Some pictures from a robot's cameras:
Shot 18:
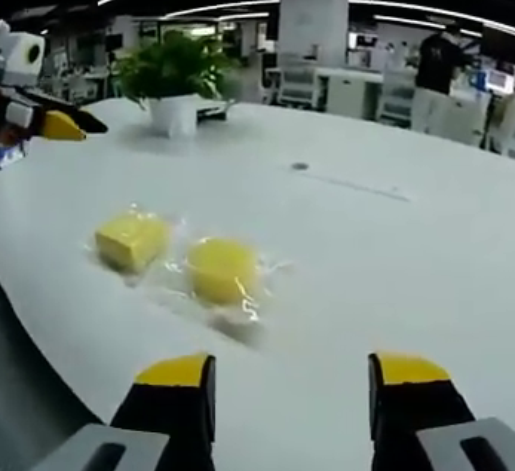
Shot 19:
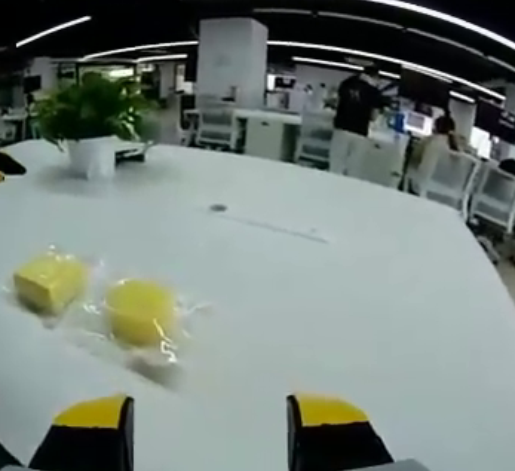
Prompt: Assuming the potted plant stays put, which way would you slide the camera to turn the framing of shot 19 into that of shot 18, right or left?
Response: left

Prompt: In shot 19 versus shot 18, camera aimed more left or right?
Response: right

